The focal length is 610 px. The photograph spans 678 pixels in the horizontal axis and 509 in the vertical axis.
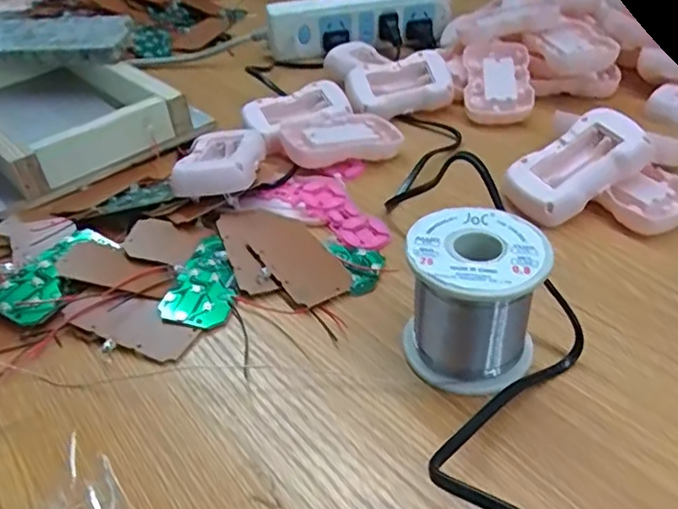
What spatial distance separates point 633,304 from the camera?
326 mm

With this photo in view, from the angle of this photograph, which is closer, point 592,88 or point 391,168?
point 391,168

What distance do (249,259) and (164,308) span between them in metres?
0.056

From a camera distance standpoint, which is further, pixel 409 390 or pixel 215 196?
pixel 215 196

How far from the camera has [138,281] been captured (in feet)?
1.131

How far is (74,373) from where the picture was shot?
30.8 centimetres

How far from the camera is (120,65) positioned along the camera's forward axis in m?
0.561

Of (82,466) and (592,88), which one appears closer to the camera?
(82,466)

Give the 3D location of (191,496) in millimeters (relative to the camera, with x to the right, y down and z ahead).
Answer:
(-61, 100, 249)

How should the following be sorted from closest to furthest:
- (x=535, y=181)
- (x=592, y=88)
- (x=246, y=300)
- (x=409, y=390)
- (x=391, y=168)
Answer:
(x=409, y=390) < (x=246, y=300) < (x=535, y=181) < (x=391, y=168) < (x=592, y=88)

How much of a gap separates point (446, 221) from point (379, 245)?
93 millimetres

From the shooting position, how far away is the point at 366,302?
33.6 centimetres

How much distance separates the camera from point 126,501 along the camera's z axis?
0.813 feet

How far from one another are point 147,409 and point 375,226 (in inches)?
6.91

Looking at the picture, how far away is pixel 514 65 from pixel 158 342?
14.97 inches

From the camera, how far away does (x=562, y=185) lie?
37.7cm

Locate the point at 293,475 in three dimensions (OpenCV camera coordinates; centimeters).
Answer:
(-1.9, 9.2, 25.2)

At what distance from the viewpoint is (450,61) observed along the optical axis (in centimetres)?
55.8

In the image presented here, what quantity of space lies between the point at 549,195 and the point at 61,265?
29.7 centimetres

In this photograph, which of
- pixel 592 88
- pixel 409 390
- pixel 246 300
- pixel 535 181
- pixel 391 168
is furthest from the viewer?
pixel 592 88

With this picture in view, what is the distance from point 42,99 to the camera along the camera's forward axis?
593 millimetres

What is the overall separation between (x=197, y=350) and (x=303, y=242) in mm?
98

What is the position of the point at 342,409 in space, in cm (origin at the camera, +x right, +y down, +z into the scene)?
(0.2, 7.2, 28.0)
